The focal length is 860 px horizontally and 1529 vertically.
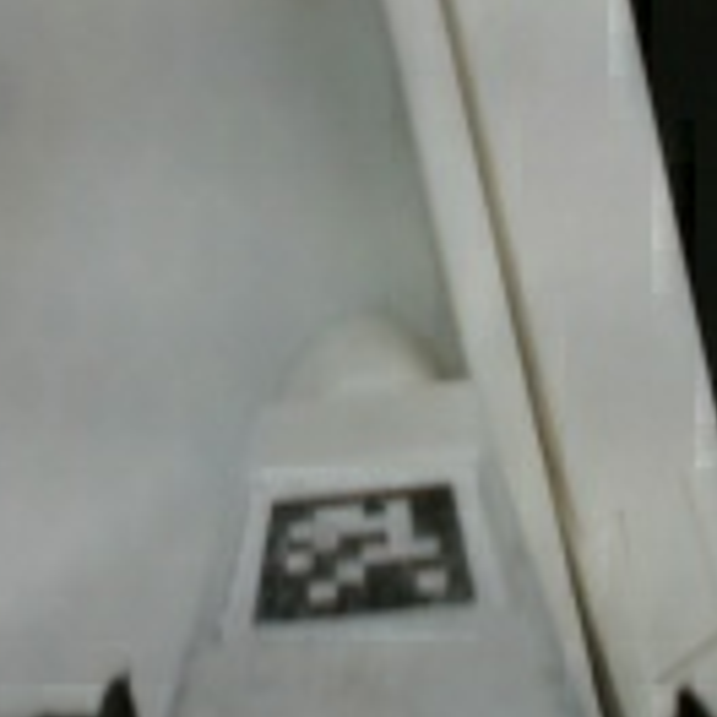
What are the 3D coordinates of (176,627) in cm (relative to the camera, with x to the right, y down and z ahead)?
(-3.1, 2.6, 14.9)

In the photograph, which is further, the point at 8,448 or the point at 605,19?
the point at 8,448

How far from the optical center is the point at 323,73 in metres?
0.137

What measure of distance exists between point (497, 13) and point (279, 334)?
0.161ft

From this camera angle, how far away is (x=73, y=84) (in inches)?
5.42

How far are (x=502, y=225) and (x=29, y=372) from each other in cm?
8.0

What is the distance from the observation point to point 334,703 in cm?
6.3

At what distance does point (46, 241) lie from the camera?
141 mm

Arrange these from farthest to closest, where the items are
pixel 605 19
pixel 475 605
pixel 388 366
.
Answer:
pixel 388 366
pixel 605 19
pixel 475 605

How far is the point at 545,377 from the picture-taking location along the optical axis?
0.119 m

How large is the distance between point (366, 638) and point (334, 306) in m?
0.077

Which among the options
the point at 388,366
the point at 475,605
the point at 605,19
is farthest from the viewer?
the point at 388,366

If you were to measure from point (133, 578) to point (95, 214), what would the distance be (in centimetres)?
3.6

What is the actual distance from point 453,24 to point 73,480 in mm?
78

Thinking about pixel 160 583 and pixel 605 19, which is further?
pixel 160 583

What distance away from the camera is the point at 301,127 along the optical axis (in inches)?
5.45

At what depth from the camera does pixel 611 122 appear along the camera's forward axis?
0.115 meters

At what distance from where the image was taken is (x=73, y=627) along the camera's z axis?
149 millimetres

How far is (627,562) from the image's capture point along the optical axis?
122 mm

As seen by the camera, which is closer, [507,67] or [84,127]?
[507,67]

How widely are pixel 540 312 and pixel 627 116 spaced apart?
0.019 m

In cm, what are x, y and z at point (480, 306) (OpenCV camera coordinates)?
(1.7, -0.4, 11.7)

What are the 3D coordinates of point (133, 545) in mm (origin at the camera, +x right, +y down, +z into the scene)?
(-39, 18, 147)
